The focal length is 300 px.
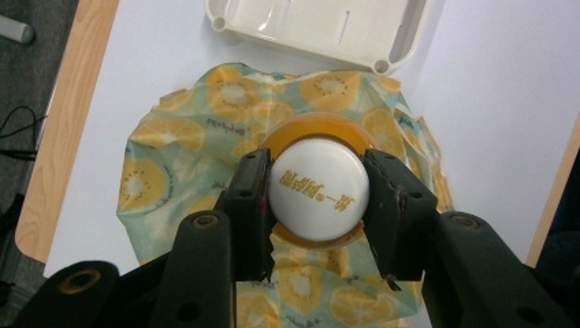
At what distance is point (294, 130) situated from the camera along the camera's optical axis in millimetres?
115

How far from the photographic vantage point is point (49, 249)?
0.376 meters

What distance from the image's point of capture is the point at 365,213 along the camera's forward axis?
0.321 ft

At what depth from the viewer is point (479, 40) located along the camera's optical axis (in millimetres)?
286

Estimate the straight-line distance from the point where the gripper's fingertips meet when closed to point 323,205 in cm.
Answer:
2.3

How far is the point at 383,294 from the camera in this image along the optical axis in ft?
0.705

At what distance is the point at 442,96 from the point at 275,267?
22.9cm

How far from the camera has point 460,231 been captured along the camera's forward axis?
67mm

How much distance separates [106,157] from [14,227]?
117.2cm

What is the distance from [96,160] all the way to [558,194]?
492mm

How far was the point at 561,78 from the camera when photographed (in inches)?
10.83

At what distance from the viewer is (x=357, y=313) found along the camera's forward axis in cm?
21.1

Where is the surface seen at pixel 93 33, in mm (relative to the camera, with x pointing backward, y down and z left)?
(-374, -167, 250)

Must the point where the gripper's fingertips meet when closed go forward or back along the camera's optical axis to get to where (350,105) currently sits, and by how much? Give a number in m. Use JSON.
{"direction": "forward", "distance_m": 0.122}

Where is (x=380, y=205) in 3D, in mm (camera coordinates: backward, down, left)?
(-86, 12, -26)

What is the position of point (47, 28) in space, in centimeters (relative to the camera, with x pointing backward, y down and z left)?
(-114.5, -53.0, 94.3)

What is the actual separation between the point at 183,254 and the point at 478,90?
317 mm

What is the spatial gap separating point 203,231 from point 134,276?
0.017 m

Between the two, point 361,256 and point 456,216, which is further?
point 361,256

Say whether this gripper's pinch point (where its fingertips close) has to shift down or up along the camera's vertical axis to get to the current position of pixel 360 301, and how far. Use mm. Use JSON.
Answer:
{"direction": "down", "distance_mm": 88}

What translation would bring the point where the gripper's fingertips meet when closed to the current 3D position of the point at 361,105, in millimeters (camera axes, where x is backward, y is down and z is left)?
(-124, -54, -48)

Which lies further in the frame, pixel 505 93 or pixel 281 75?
pixel 505 93

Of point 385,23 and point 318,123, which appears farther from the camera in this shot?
point 385,23

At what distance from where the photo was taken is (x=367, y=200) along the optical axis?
0.093 meters

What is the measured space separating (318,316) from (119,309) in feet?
0.662

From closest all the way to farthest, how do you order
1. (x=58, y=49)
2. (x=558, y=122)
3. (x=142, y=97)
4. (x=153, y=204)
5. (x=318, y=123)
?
(x=318, y=123) → (x=153, y=204) → (x=558, y=122) → (x=142, y=97) → (x=58, y=49)

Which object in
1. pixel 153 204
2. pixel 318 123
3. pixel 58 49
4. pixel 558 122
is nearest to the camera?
pixel 318 123
